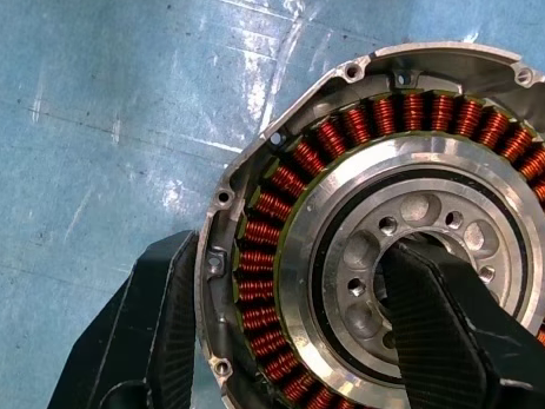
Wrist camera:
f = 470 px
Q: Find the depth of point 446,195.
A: ~4.0 inches
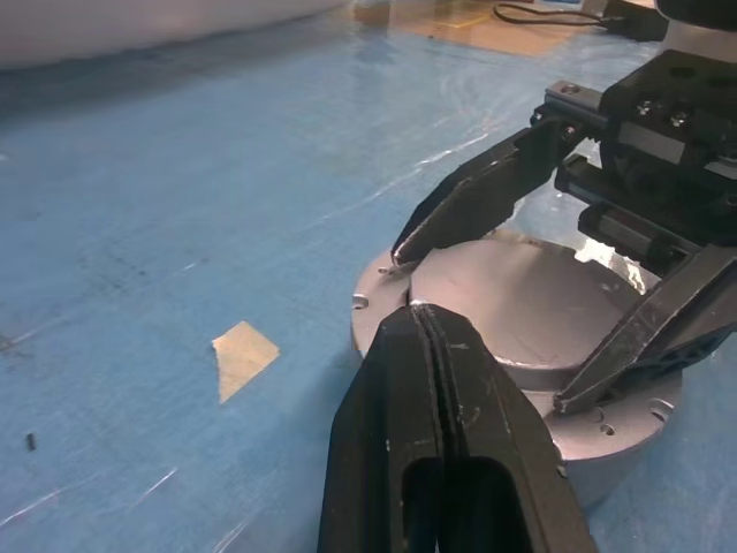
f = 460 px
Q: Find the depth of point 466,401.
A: ~2.6 inches
